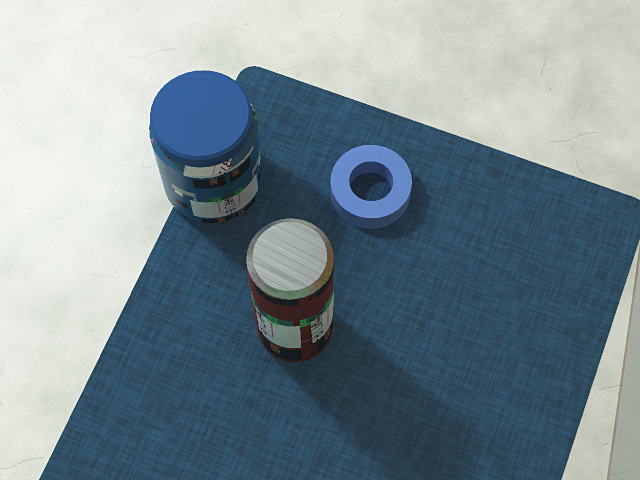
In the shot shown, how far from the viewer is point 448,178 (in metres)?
0.907

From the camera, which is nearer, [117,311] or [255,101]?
[117,311]

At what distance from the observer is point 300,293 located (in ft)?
2.400

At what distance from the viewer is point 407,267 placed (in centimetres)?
88.0

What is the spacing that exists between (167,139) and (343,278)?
16.6 cm

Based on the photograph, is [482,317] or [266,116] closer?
[482,317]

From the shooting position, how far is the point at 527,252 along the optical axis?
0.884 m

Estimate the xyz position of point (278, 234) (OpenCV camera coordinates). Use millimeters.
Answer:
(-25, -3, 744)

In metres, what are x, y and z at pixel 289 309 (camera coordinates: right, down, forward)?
(-0.019, 0.042, 0.749)

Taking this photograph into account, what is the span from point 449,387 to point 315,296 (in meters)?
0.154

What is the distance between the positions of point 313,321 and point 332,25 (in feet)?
0.933

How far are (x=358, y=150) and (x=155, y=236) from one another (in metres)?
0.161

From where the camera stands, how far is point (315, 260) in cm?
73.8

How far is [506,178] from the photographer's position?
0.907 m

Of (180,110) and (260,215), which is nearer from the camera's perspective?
(180,110)

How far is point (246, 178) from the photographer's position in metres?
0.849

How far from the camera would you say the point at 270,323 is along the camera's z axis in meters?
0.784

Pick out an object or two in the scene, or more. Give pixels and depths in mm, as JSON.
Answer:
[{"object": "can", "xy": [292, 288], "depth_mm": 731}]
